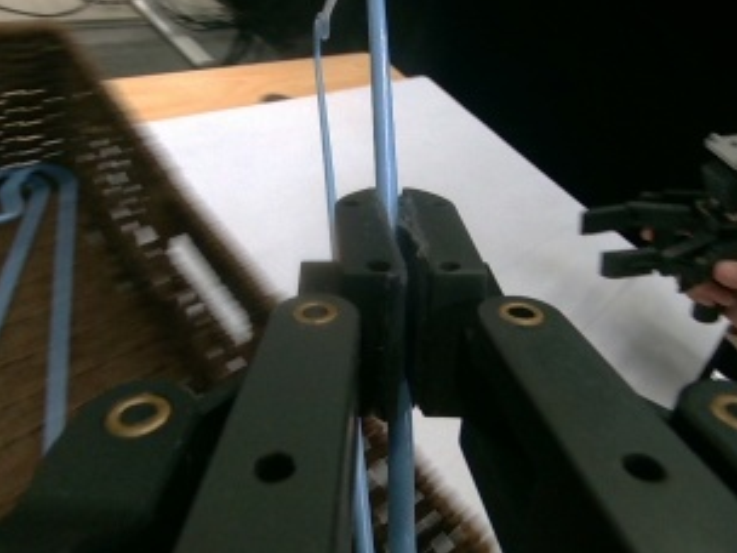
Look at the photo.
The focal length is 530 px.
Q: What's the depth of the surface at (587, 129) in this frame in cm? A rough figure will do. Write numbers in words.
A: One hundred three centimetres.
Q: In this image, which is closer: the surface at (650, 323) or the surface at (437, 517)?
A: The surface at (437, 517).
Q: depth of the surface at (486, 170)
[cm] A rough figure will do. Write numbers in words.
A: Sixty-four centimetres.
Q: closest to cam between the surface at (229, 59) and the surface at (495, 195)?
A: The surface at (495, 195).
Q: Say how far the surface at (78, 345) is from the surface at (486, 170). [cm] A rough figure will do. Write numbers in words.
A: Forty-nine centimetres.
